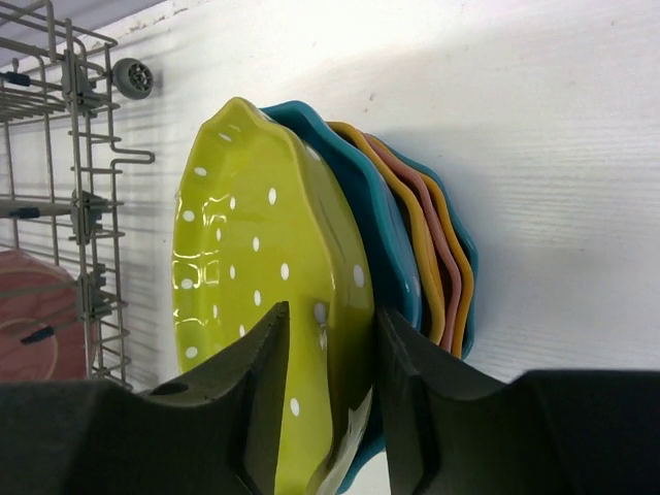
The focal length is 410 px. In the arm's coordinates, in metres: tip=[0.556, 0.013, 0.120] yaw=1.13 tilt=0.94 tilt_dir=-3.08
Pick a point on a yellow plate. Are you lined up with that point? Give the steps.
Yellow plate: pixel (266, 234)
Spot straight below the gripper: (329, 314)
Gap right in the picture ≈ -0.051 m
Gap up in the picture ≈ 0.028 m
Picture right, in the arm's axes = (cos(yaw), sin(yaw)) = (cos(1.13), sin(1.13)) = (0.427, 0.904)
Picture up, in the arm's axes = (-sin(yaw), cos(yaw)) = (-0.904, 0.427)
Move = gap right × picture right + gap up × picture up = -0.051 × (0.427, 0.904) + 0.028 × (-0.904, 0.427) = (-0.047, -0.034) m
New position = tip + move = (0.556, 0.013) + (-0.047, -0.034) = (0.509, -0.021) m
Distance to move = √((-0.047)² + (-0.034)²) = 0.058 m
Lined up (within 0.02 m)? 0.058 ≥ 0.02, so no
